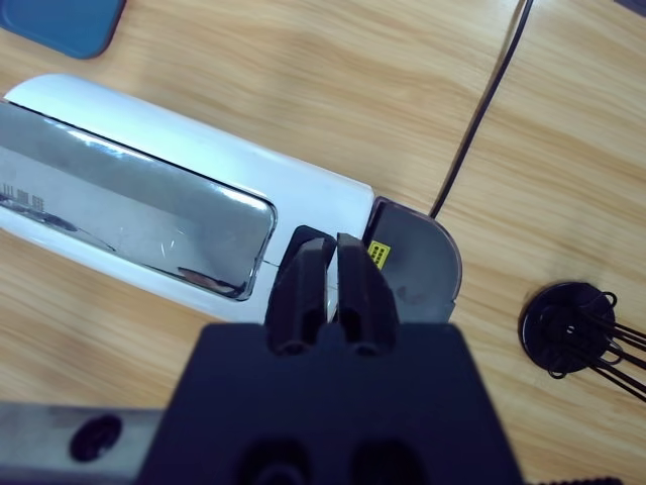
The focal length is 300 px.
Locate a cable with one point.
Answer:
[482,110]

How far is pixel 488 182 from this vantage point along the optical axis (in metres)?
0.339

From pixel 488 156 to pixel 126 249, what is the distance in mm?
352

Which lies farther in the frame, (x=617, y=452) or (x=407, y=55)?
(x=617, y=452)

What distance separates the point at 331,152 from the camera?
343 mm

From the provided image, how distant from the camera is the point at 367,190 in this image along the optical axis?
0.164 meters

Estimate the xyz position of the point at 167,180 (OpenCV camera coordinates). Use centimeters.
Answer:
(-7.5, -3.5, 13.7)

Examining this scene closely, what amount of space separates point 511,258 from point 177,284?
1.149 ft

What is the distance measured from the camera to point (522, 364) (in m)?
0.365

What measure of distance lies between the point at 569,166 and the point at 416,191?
0.566 feet

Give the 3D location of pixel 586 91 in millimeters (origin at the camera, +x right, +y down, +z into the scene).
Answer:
(282, -181, 321)

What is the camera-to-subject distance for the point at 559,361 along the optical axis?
1.159ft

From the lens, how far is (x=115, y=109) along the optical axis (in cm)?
14.8

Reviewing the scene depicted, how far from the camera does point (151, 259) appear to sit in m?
0.142

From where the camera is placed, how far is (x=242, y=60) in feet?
1.096

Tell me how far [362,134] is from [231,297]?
0.866 feet

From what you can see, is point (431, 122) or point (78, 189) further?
point (431, 122)
